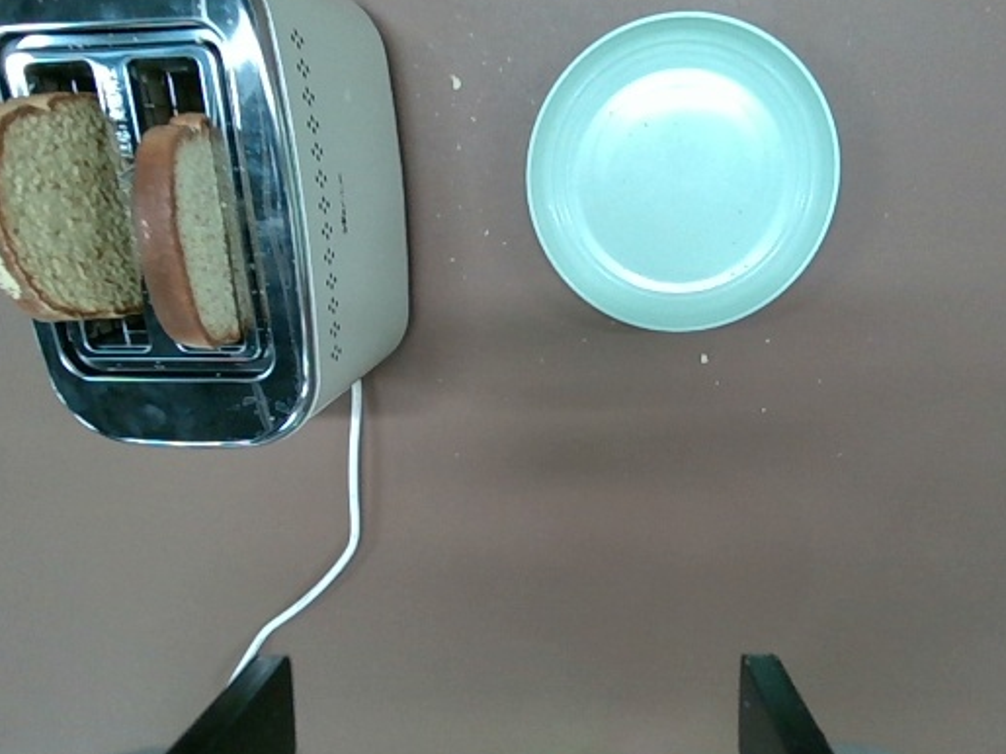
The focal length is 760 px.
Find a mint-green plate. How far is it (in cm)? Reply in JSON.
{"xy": [684, 157], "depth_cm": 49.6}
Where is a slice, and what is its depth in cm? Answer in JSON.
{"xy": [38, 157], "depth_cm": 33.8}
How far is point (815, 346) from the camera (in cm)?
53.1
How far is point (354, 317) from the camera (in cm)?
43.8
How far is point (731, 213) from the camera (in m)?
0.503
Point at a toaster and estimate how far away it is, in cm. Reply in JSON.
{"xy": [145, 16], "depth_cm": 33.4}
